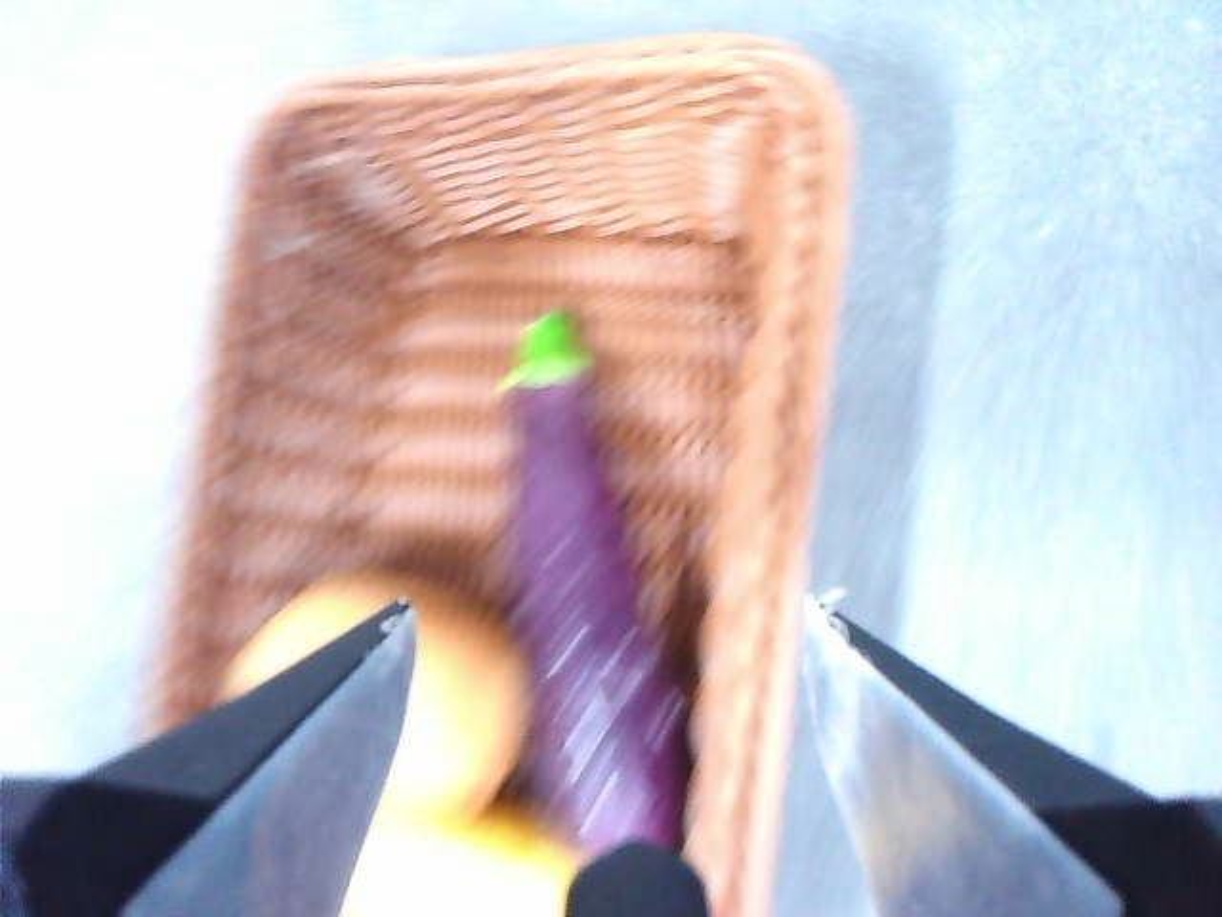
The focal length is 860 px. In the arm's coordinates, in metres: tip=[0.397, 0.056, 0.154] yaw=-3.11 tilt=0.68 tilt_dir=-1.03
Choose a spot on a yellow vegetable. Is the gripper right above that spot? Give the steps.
Yellow vegetable: pixel (461, 866)
Spot straight below the gripper: (745, 630)
Error right in the picture ~ 0.019 m (measured parallel to the ground, though from here the point appears left of the landing spot)
Error up in the picture ~ -0.017 m
Picture right, in the arm's axes = (cos(yaw), sin(yaw)) = (cos(-3.11), sin(-3.11)) = (-1.000, -0.032)
Picture up, in the arm's axes = (-sin(yaw), cos(yaw)) = (0.032, -1.000)
Move = error right * picture right + error up * picture up = 0.019 * (-1.000, -0.032) + (-0.017) * (0.032, -1.000) = (-0.020, 0.016) m
Target = tip + move = (0.397, 0.056) + (-0.020, 0.016) = (0.377, 0.072) m
Length of the move = sqrt((-0.020)**2 + 0.016**2) = 0.026 m
Lined up (within 0.02 m)? 0.026 >= 0.02, so no
